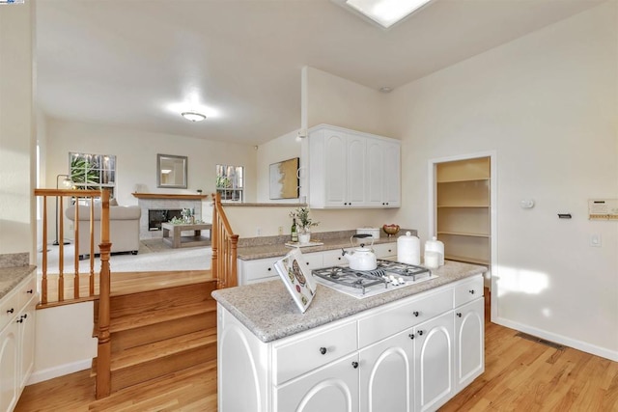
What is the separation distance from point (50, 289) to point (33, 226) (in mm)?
931

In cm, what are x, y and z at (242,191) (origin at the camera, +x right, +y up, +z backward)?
(-208, 46, -888)

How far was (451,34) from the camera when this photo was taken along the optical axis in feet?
9.90

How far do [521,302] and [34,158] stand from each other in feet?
15.9

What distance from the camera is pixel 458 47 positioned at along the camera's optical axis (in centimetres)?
328

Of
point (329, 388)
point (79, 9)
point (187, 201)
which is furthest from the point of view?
point (187, 201)

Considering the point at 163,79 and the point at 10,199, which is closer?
the point at 10,199

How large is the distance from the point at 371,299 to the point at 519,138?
289cm

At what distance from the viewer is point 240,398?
1.32 meters

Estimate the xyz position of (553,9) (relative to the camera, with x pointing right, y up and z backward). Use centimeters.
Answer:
(229, 184, -264)

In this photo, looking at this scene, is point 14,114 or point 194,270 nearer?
point 14,114

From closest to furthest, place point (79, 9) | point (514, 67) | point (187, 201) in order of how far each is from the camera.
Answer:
point (79, 9) < point (514, 67) < point (187, 201)

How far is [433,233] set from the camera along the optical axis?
3.95 m

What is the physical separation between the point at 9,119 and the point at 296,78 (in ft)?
10.3

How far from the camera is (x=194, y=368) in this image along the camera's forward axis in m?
2.45

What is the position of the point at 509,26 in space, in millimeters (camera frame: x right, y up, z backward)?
(2053, 1840, -2895)

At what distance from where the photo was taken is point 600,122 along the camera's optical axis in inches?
102

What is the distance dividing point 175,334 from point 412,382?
210cm

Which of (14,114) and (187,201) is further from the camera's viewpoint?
(187,201)

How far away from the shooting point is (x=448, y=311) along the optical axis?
181 cm

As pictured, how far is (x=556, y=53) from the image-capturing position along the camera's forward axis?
2840 mm

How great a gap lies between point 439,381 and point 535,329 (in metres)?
2.00

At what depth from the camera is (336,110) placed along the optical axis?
156 inches
